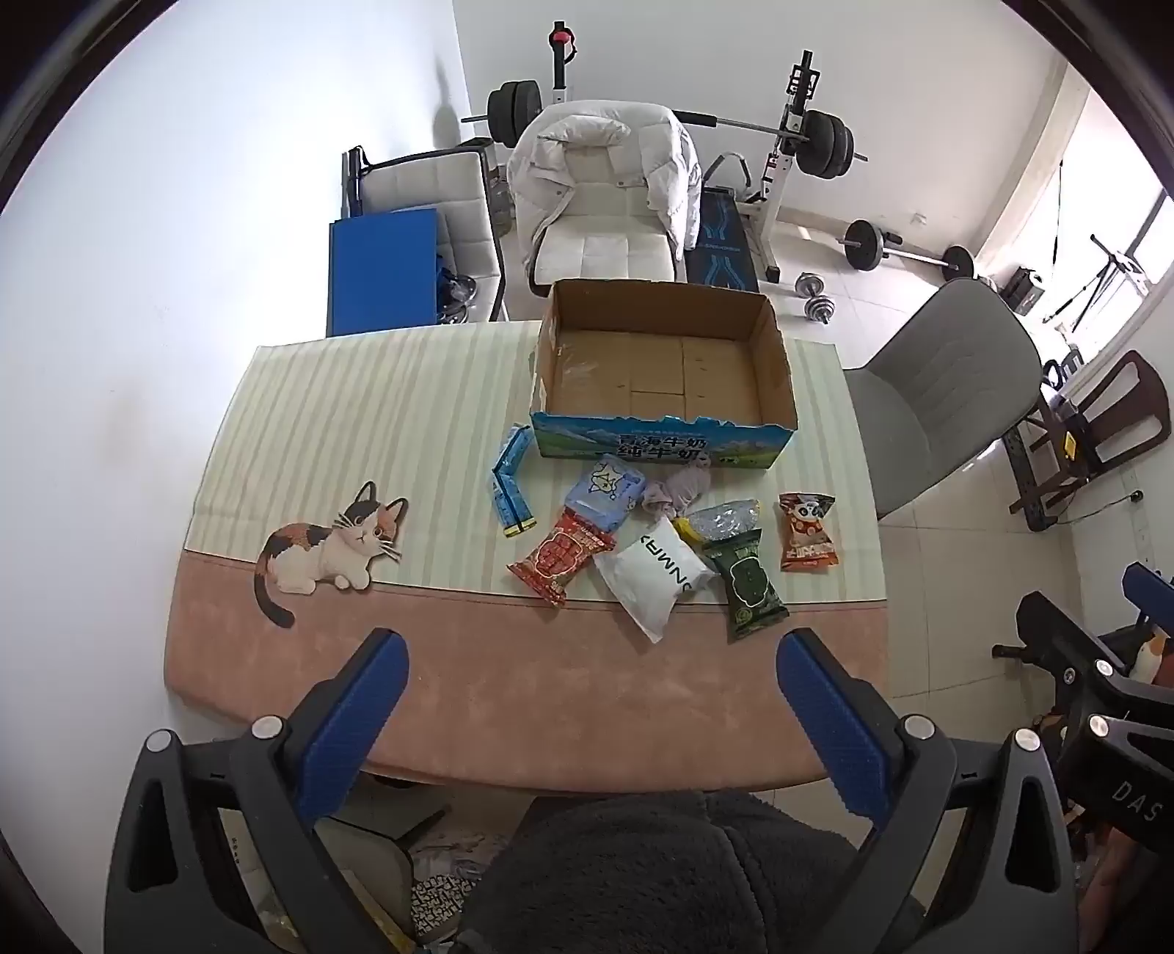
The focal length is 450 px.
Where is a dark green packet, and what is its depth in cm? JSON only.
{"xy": [756, 607], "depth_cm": 50.6}
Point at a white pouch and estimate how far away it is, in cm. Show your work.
Position in the image: (658, 568)
Endpoints: (620, 603), (690, 548)
Size in pixels = sqrt((690 - 620)^2 + (603 - 548)^2) = 89 px
Real size ≈ 10.4 cm
Distance = focal length * real size / size in pixels = 450 * 10.4 / 89 = 52.6 cm
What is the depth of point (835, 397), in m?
0.661
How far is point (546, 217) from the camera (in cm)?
127.0
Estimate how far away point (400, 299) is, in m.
1.019
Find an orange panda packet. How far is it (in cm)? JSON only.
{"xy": [808, 548], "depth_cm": 54.4}
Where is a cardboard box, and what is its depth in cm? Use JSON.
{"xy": [642, 369], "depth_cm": 66.9}
